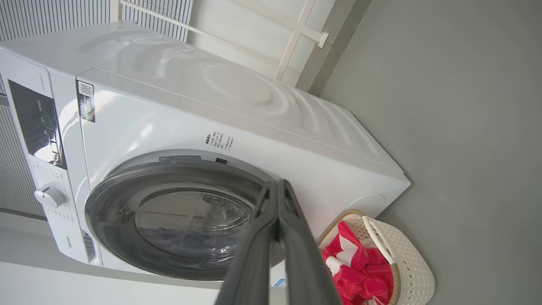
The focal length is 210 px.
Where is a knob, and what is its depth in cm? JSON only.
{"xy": [50, 196], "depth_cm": 40.8}
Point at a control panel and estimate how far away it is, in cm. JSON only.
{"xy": [36, 122], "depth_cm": 33.8}
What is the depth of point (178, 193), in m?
0.46
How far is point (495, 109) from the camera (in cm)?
37.7
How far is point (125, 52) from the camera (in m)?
0.43
